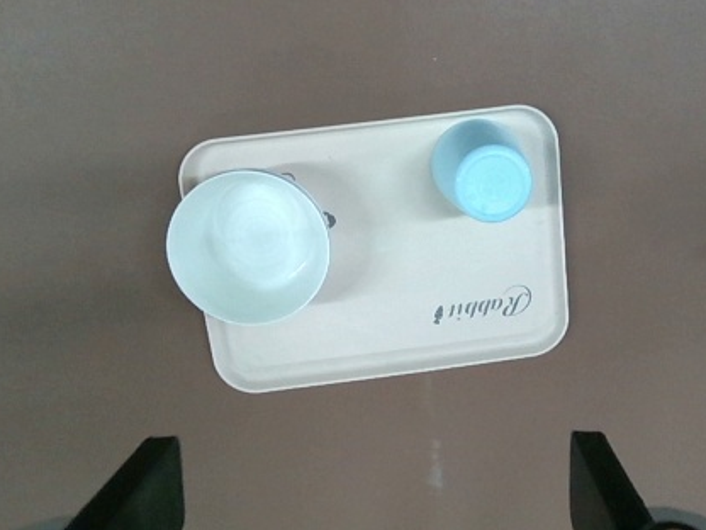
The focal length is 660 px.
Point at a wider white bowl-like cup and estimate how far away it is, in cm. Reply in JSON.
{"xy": [250, 245], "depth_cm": 52.5}
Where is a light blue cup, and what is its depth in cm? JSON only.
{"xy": [481, 170], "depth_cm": 46.0}
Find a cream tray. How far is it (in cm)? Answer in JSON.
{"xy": [382, 335], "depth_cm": 56.8}
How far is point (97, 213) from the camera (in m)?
0.53
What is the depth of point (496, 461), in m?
0.60
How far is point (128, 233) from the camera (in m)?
0.53
